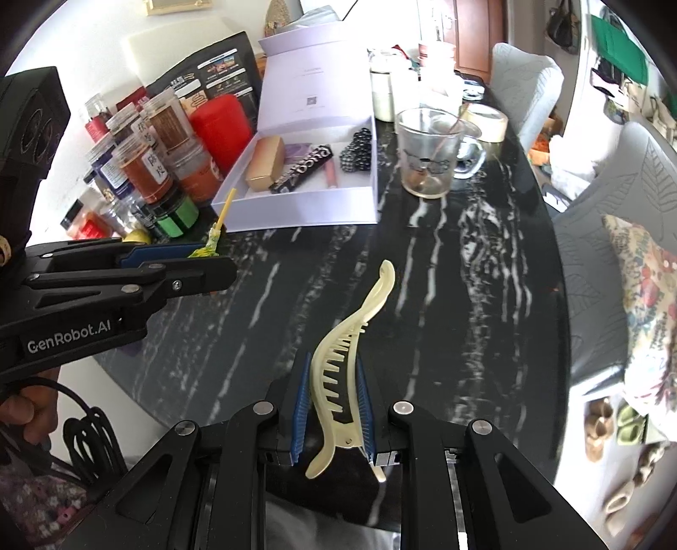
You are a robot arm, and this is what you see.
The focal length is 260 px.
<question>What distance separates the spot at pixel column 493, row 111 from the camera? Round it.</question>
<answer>38 cm</answer>
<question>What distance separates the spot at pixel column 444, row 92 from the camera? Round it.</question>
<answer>38 cm</answer>
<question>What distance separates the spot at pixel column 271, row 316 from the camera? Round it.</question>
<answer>29 cm</answer>
